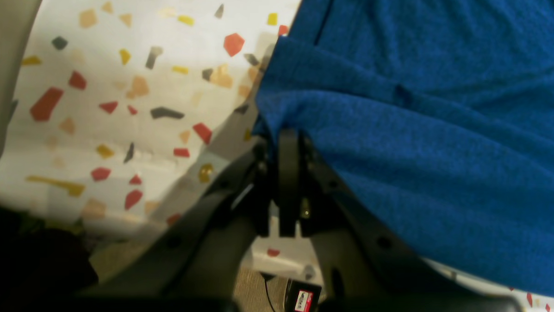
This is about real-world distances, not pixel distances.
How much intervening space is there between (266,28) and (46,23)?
0.405 ft

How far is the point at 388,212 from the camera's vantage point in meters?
0.157

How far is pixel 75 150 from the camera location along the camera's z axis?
15.1 cm

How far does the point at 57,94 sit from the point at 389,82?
20.1cm

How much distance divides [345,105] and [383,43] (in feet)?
0.196

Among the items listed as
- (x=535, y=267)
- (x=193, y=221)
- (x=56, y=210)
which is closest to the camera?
(x=193, y=221)

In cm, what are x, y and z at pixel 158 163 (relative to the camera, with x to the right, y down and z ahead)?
(-7.5, 0.5, 16.0)

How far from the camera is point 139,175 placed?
6.14 inches

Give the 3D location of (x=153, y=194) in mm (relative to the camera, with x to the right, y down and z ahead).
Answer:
(-74, 24, 153)

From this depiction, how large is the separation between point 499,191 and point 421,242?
2.49 inches

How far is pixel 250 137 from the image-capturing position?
0.549 ft

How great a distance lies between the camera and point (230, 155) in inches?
6.58

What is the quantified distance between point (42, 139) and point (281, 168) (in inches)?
5.76

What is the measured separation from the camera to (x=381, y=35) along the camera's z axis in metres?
0.172

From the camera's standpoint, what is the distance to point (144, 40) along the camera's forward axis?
0.155 meters

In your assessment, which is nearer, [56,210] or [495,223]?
[56,210]

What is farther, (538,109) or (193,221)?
(538,109)

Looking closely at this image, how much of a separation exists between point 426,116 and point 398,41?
0.057 metres

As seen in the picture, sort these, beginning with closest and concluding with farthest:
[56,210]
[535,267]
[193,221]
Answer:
[193,221] → [56,210] → [535,267]

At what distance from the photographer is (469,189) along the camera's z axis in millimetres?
162

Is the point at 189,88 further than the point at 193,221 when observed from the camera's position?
Yes

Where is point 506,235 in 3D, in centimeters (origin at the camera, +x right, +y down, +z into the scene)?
(15.5, 5.3, 16.4)

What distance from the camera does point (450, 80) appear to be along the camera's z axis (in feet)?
0.547
